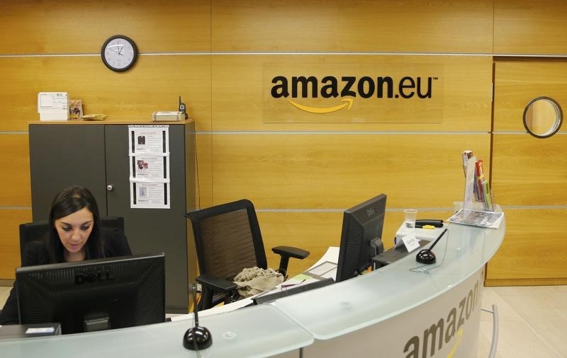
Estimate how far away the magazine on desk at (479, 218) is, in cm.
310.9
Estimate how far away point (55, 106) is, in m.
4.523
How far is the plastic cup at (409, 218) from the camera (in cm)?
328.3
